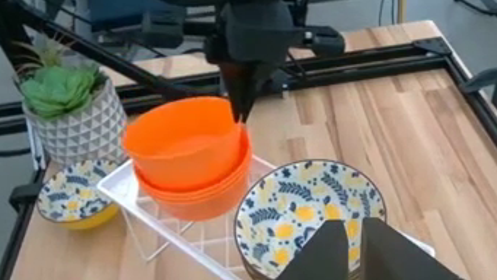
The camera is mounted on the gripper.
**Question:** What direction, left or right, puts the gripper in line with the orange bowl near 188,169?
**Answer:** left

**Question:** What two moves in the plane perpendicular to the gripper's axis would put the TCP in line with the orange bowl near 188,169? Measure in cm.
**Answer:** left: 12.6 cm, down: 11.5 cm

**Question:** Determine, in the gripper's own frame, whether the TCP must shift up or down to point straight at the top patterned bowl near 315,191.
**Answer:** down

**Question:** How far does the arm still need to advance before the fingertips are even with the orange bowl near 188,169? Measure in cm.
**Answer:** around 32.6 cm

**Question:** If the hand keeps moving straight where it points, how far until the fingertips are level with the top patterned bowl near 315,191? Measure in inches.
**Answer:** around 11.7 in

